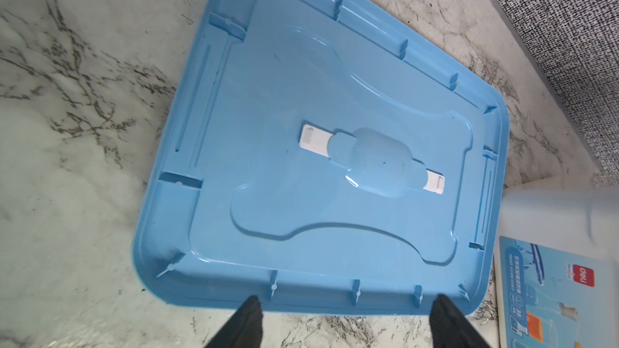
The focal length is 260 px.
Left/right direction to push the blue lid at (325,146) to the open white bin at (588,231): right.
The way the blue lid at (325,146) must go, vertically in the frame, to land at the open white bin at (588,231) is down.
